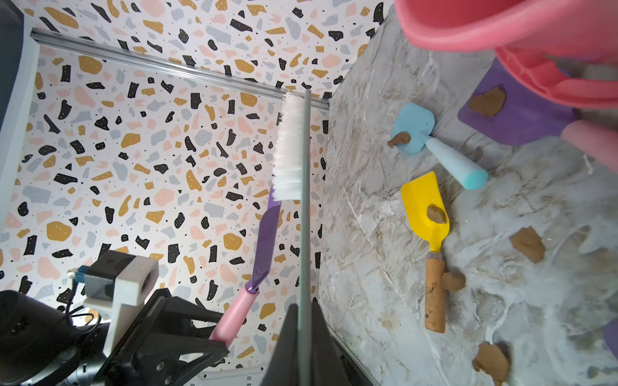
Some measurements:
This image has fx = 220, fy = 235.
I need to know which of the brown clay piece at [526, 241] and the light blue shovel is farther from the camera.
the light blue shovel
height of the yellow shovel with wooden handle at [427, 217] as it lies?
31 mm
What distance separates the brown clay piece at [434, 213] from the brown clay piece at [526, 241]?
100 mm
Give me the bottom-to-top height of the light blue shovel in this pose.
31 mm
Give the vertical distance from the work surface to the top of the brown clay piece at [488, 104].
24 mm
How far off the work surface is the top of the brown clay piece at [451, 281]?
16 mm
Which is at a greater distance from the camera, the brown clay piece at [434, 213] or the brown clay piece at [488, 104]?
the brown clay piece at [434, 213]
